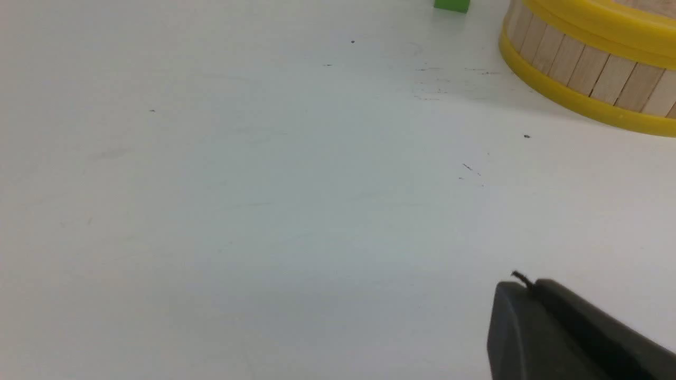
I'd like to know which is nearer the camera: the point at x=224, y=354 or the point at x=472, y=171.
The point at x=224, y=354.

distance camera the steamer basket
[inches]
14.0 in.

